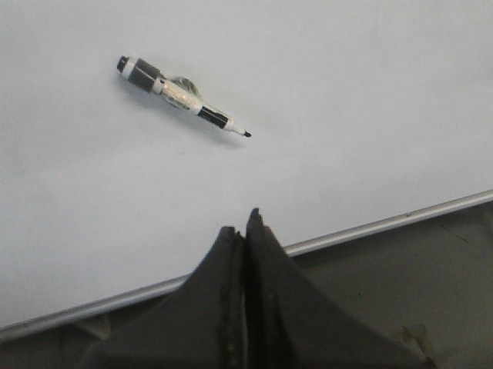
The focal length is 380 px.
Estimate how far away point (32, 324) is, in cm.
42.6
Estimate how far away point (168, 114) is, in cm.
37.3
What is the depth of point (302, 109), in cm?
40.0
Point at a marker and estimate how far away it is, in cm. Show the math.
Pixel: (180, 92)
Edge pixels: (118, 61), (229, 116)
Span in pixels = √((229 - 118)² + (116 - 61)²) = 124 px
Actual span ≈ 10.9 cm
Depth = focal length × actual span / span in pixels = 380 × 10.9 / 124 = 33.4 cm
